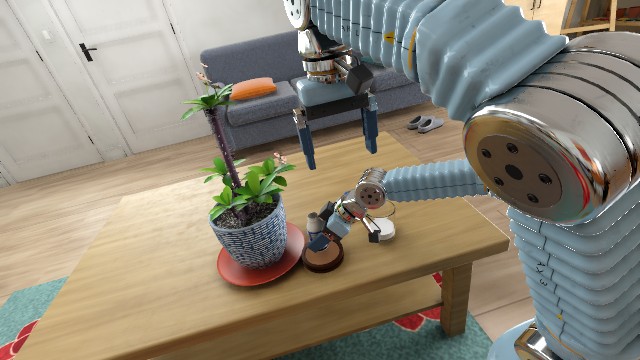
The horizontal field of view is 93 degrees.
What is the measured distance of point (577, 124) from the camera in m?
0.158

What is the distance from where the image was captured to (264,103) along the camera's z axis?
238.3 cm

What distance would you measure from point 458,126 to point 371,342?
1.920 meters

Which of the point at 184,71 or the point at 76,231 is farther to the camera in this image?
the point at 184,71

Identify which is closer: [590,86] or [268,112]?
[590,86]

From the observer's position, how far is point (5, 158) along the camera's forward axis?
2.934 metres

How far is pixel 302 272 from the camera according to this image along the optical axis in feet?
2.553

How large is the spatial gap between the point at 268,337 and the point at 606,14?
487.8 centimetres

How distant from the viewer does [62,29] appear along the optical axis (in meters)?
2.566

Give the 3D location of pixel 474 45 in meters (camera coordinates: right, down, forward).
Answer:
(0.104, -0.090, 0.203)

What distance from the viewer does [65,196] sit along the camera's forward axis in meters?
2.580

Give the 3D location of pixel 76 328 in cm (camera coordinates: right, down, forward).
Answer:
(-60.5, 36.9, 75.1)

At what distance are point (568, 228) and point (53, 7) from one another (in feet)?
11.850

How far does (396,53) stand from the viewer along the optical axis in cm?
25.9

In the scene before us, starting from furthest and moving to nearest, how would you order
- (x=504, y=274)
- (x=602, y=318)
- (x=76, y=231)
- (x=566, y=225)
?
1. (x=76, y=231)
2. (x=504, y=274)
3. (x=602, y=318)
4. (x=566, y=225)

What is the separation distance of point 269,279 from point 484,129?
25.99 inches

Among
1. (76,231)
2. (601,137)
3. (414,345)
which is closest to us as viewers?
(601,137)

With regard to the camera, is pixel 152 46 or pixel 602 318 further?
pixel 152 46

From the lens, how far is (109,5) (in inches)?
101.72

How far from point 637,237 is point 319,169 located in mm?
1045

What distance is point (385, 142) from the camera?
1.336 metres

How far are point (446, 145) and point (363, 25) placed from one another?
2093 mm

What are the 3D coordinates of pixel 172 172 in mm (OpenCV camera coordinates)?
(-1278, -65, 2619)
